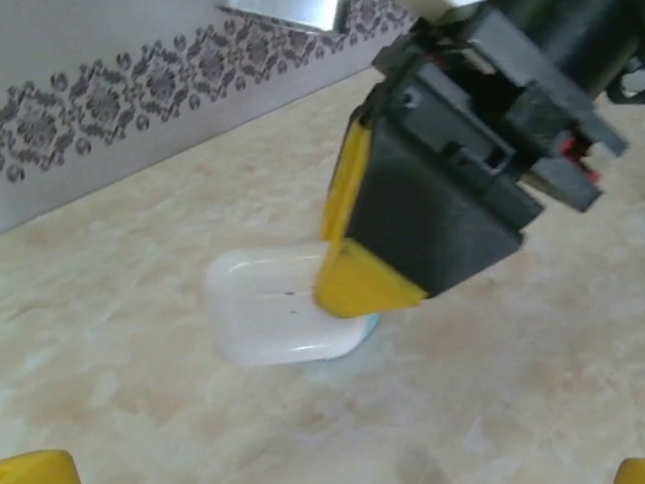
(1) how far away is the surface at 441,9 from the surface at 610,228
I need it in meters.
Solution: About 0.304 meters apart.
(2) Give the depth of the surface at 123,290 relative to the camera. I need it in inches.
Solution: Somewhere near 15.7 inches.
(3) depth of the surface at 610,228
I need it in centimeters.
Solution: I'd say 41.2 centimeters.
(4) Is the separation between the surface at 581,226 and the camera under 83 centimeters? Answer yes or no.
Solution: Yes
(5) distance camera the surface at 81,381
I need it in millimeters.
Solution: The camera is 329 millimeters from the surface at 81,381.
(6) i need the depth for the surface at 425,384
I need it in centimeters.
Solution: I'd say 30.7 centimeters.
